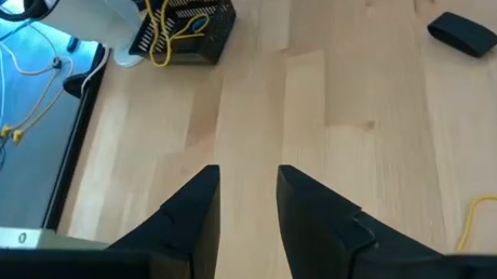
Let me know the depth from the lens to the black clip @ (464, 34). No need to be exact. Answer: 0.30m.
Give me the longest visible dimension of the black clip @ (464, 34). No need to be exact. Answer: 0.05m.
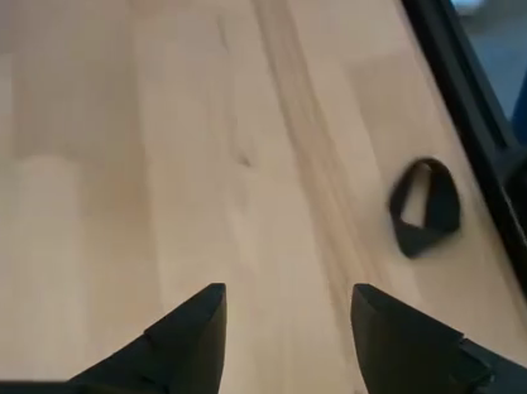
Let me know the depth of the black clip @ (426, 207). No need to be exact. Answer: 0.23m.
